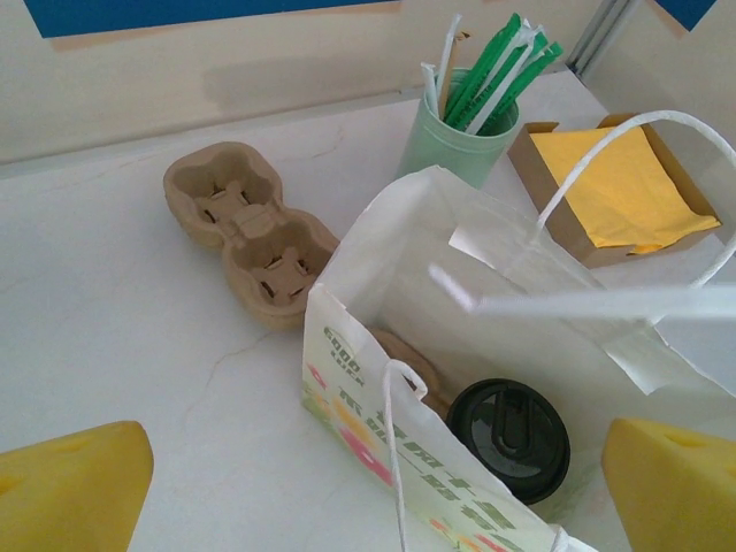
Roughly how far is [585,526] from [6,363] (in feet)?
1.636

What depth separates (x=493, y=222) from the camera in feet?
0.881

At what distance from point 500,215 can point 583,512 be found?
20.3 cm

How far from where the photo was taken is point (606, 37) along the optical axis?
0.777 meters

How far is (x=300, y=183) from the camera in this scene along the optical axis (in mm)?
575

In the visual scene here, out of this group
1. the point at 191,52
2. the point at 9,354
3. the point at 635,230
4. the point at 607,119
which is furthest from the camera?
the point at 607,119

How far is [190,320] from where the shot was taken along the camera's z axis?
0.466m

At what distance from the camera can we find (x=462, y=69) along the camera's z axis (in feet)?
1.618

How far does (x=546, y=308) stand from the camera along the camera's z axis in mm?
289

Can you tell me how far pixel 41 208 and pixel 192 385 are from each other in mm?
273

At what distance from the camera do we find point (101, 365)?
1.410ft

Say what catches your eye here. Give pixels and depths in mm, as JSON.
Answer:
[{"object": "coffee", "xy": [511, 437], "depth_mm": 314}]

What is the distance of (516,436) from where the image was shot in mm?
315

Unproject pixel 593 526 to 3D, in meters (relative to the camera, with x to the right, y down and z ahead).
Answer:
(0.138, 0.153, 0.273)

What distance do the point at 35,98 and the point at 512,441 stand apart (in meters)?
0.588

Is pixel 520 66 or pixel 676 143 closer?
pixel 520 66

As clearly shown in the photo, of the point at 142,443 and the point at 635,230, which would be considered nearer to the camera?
the point at 142,443

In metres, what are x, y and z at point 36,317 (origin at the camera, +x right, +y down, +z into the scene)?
(-0.328, 0.042, 0.441)
